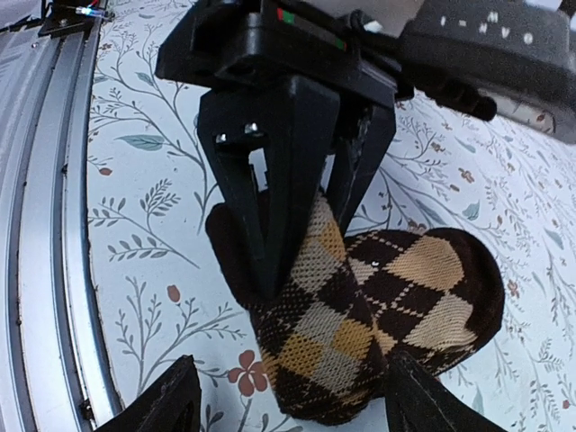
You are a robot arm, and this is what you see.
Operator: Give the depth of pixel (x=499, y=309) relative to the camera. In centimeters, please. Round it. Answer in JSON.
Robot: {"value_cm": 12}
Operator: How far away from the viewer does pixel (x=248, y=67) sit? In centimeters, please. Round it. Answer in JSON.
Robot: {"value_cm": 8}
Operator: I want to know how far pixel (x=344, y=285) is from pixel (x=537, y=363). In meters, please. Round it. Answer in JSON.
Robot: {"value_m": 0.17}
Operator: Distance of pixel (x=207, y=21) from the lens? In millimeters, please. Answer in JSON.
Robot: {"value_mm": 73}
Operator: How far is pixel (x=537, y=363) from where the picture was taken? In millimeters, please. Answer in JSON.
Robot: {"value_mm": 141}
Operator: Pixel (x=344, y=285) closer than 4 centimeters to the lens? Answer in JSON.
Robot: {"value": false}
